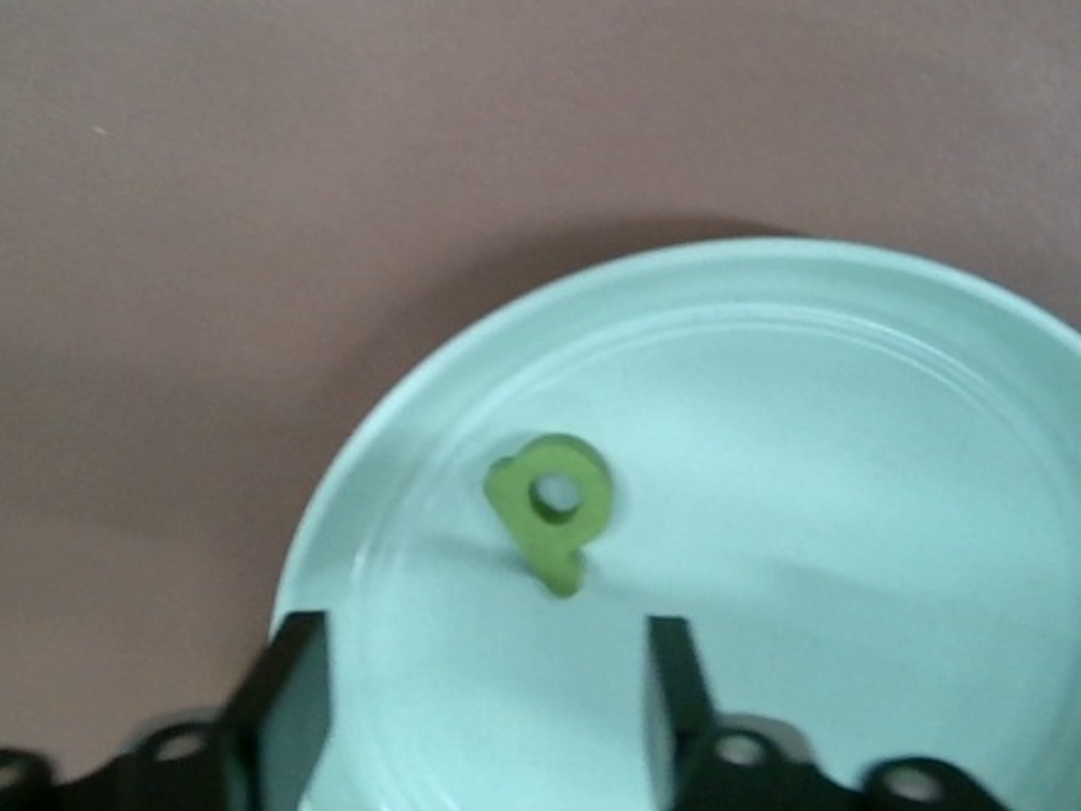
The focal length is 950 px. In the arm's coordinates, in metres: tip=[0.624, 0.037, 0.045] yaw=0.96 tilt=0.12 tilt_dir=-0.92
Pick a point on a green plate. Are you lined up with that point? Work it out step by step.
Green plate: at (933, 537)
Going straight down, the gripper lands at: (509, 549)
Offset right in the image ≈ 0.092 m
Offset up in the image ≈ 0.002 m
Image right, in the arm's axes = (cos(yaw), sin(yaw)) = (cos(0.96), sin(0.96)) = (0.574, 0.819)
Image up, in the arm's axes = (-sin(yaw), cos(yaw)) = (-0.819, 0.574)
Move = offset right × image right + offset up × image up = 0.092 × (0.574, 0.819) + 0.002 × (-0.819, 0.574) = (0.051, 0.076) m
Goal = tip + move = (0.624, 0.037) + (0.051, 0.076) = (0.675, 0.113) m
Length of the move = √(0.051² + 0.076²) = 0.092 m
Lined up (within 0.02 m)? 0.092 ≥ 0.02, so no
